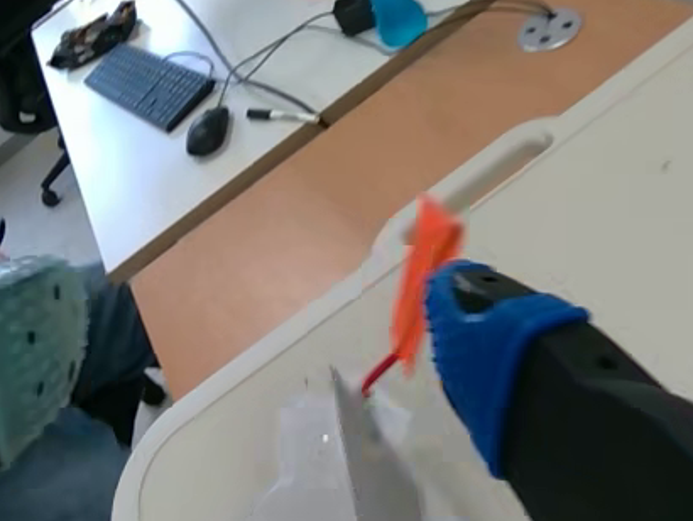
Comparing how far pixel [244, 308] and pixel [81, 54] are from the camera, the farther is pixel [81, 54].
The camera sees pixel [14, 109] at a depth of 2.38 m.
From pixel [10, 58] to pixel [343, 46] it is 1.77 m.
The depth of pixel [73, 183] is 2.65 m.
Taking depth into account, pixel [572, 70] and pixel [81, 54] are 1.06 m apart.
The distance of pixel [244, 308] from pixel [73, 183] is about 2.19 m.
